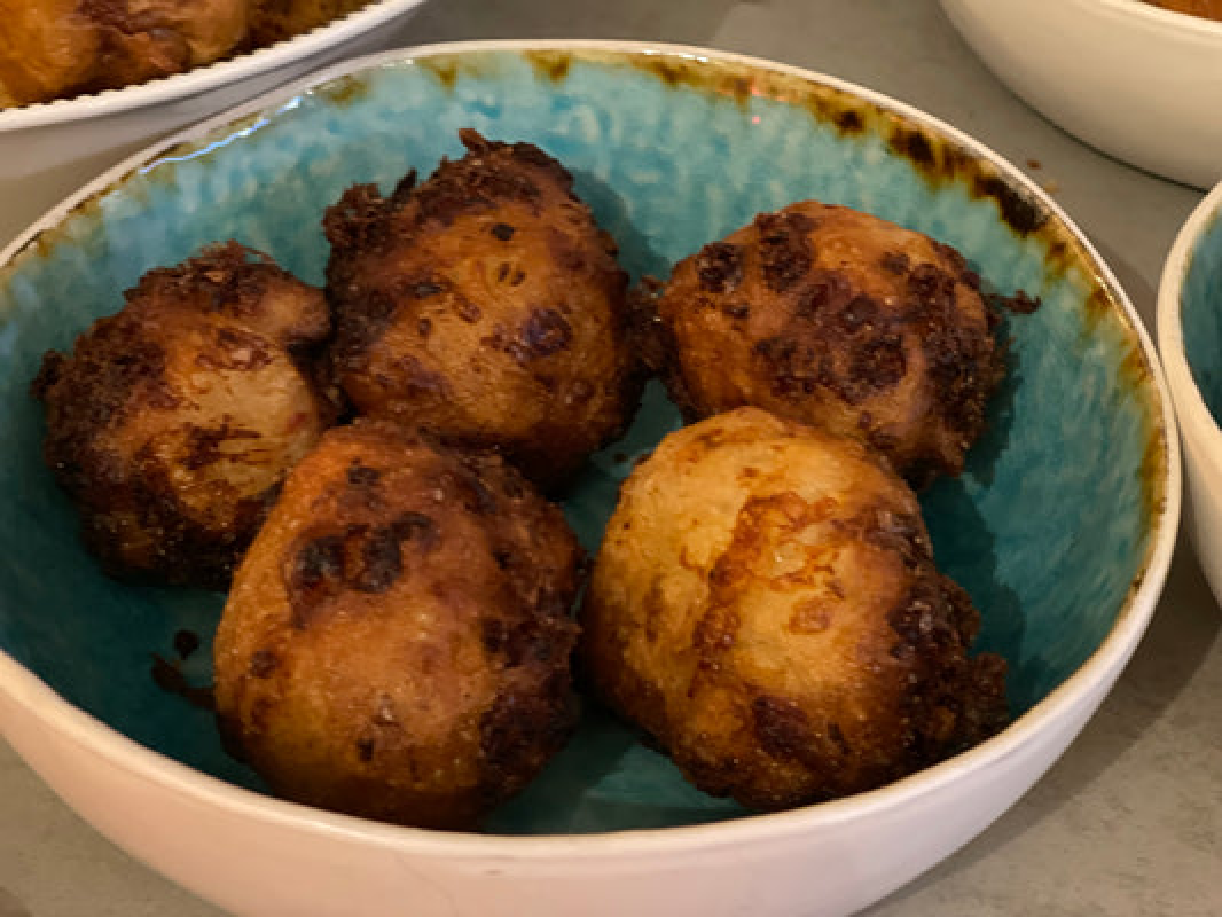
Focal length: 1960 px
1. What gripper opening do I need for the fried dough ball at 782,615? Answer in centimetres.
6.4 cm.
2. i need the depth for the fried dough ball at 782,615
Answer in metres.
0.294 m.
